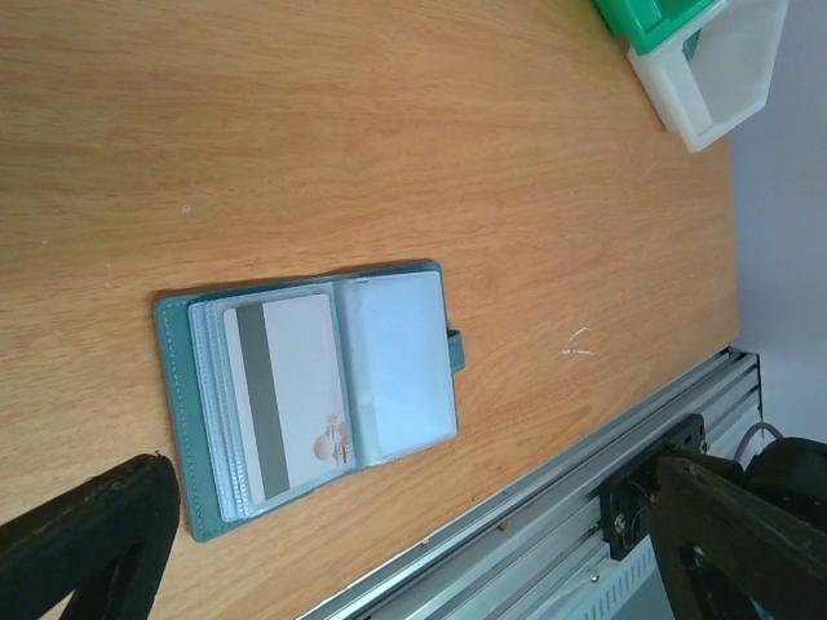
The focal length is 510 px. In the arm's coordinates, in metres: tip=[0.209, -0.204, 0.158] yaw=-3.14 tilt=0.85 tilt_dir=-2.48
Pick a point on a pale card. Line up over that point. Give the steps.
Pale card: at (283, 394)
Where the gripper would land: (177, 394)
Error right in the image ≈ 0.043 m
Error up in the image ≈ -0.003 m
Image right, in the arm's axes = (cos(yaw), sin(yaw)) = (cos(-3.14), sin(-3.14)) = (-1.000, -0.002)
Image up, in the arm's axes = (-sin(yaw), cos(yaw)) = (0.002, -1.000)
Move = error right × image right + error up × image up = 0.043 × (-1.000, -0.002) + (-0.003) × (0.002, -1.000) = (-0.043, 0.003) m
Target = tip + move = (0.209, -0.204) + (-0.043, 0.003) = (0.166, -0.201) m
Distance to move = √((-0.043)² + 0.003²) = 0.043 m
Lined up before the move (within 0.02 m)? 0.043 ≥ 0.02, so no
